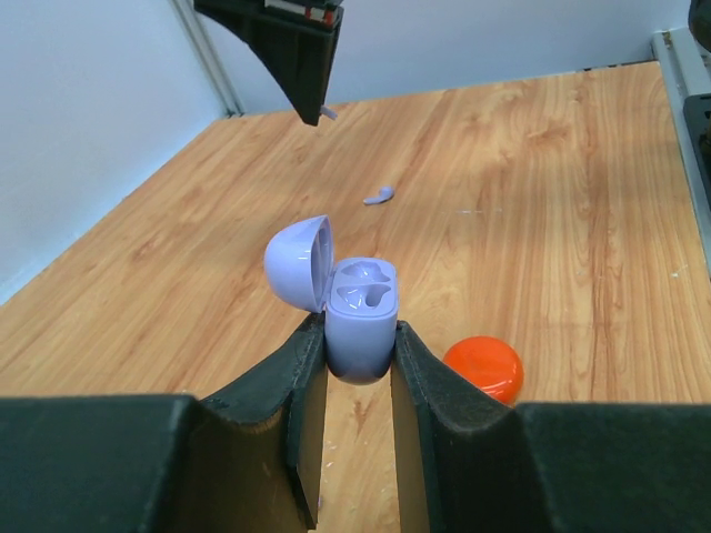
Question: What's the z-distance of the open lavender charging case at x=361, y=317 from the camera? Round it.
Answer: About 11 centimeters.

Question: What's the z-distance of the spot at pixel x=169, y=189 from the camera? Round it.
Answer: About 64 centimeters.

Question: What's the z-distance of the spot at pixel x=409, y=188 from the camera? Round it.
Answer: About 46 centimeters.

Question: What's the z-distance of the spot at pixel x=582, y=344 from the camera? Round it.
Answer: About 27 centimeters.

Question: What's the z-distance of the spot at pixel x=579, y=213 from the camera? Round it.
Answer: About 36 centimeters.

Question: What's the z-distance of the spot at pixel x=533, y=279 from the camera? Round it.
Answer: About 32 centimeters.

